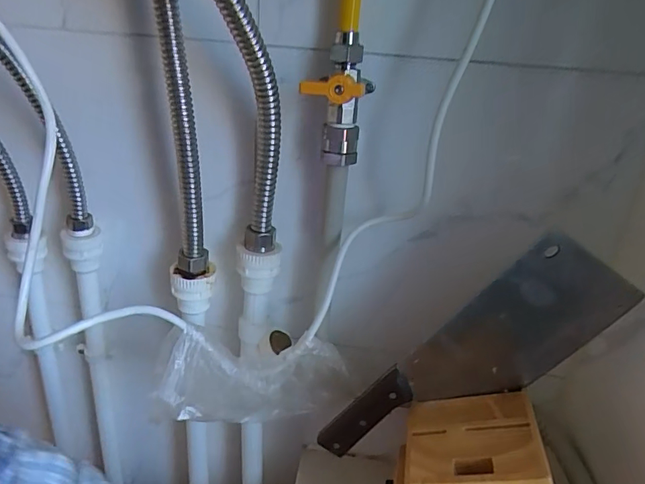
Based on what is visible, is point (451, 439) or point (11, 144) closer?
point (451, 439)

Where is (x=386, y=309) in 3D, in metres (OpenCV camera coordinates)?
(0.068, 0.071, 0.492)

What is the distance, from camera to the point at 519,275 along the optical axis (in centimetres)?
34.2

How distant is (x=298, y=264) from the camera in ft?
1.58

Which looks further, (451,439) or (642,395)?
(642,395)

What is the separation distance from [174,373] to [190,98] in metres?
0.23

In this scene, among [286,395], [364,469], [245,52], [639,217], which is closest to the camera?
[245,52]

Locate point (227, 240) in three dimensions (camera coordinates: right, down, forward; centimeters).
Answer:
(-9.9, -0.1, 47.9)

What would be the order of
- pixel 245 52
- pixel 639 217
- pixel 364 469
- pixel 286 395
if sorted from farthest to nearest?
pixel 364 469 > pixel 286 395 > pixel 639 217 > pixel 245 52

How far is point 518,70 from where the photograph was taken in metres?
0.38

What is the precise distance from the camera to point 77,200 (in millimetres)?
448

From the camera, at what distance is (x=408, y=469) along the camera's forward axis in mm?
352

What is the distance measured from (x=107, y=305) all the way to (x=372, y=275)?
0.999 feet

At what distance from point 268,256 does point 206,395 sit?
136 millimetres

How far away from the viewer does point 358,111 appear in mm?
391

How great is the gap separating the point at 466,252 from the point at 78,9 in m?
0.42

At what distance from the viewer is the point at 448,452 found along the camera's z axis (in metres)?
0.35

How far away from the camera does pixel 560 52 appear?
38.3 centimetres

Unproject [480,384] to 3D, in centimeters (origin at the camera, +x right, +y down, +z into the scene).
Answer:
(13.3, 12.1, 39.2)

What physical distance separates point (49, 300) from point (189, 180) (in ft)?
0.82

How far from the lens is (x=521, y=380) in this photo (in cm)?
38.2

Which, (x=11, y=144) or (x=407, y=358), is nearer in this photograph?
(x=407, y=358)

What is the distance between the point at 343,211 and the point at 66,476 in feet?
0.92
